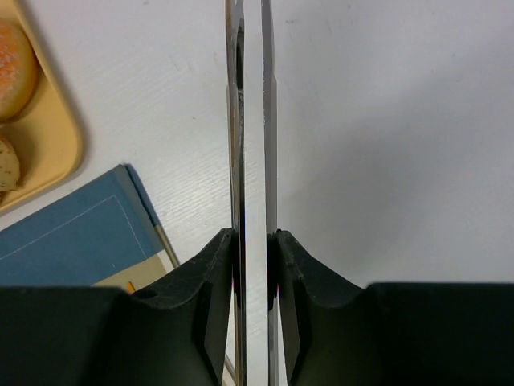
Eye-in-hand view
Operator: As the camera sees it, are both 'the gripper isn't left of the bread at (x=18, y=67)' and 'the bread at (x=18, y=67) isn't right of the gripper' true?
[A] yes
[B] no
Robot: A
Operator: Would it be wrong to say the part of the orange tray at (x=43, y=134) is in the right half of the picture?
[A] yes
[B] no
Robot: A
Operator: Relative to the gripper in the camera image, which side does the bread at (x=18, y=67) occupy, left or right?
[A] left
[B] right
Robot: A
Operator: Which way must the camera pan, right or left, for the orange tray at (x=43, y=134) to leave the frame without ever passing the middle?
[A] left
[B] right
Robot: B
